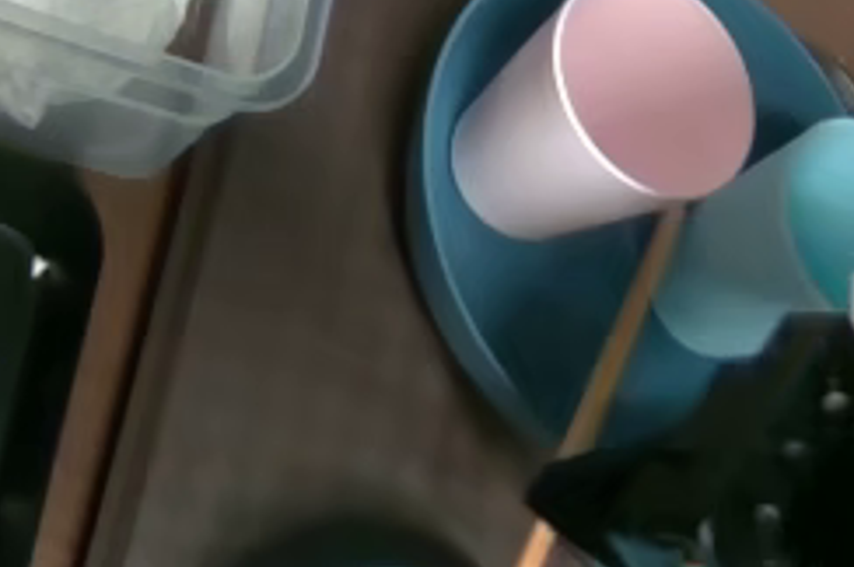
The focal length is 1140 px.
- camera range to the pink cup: 0.347 m.
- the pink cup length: 0.097 m.
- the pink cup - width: 0.067 m.
